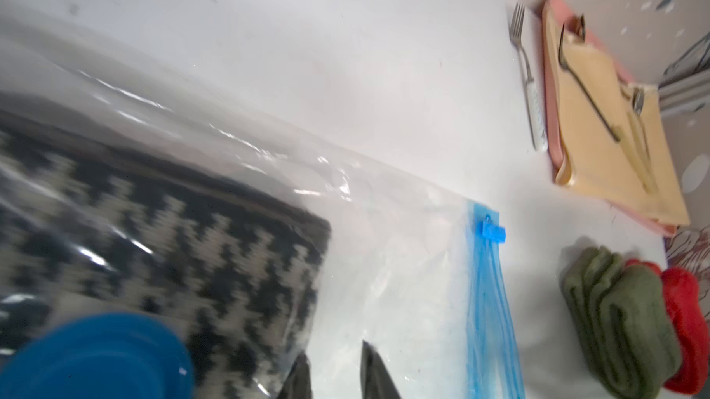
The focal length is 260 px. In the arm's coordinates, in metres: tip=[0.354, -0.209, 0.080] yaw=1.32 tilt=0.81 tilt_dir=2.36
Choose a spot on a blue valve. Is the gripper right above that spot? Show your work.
Blue valve: at (493, 233)
Where the gripper would land: (303, 342)
Gap right in the picture: about 0.192 m
Gap up in the picture: about 0.064 m
Picture right, in the arm's axes = (cos(yaw), sin(yaw)) = (cos(1.32), sin(1.32)) = (0.248, 0.969)
Picture up, in the arm's axes = (-sin(yaw), cos(yaw)) = (-0.969, 0.248)
Move = gap right * picture right + gap up * picture up = 0.192 * (0.248, 0.969) + 0.064 * (-0.969, 0.248) = (-0.014, 0.202) m
Target = tip + move = (0.354, -0.209) + (-0.014, 0.202) = (0.340, -0.007) m
Distance to move = sqrt((-0.014)^2 + 0.202^2) = 0.202 m
Lined up (within 0.02 m)? 0.202 >= 0.02, so no
